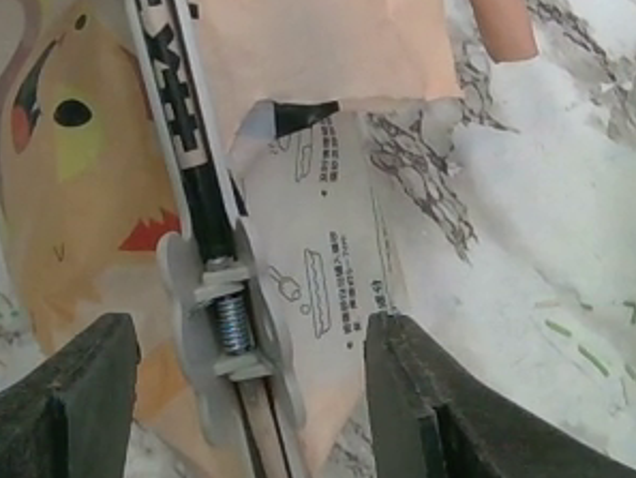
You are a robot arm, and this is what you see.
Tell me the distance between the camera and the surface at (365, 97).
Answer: 21.3cm
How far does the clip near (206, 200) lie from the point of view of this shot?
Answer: 18.0cm
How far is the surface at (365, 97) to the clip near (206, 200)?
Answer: 5.6cm
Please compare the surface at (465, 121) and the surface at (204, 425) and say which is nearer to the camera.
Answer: the surface at (204, 425)
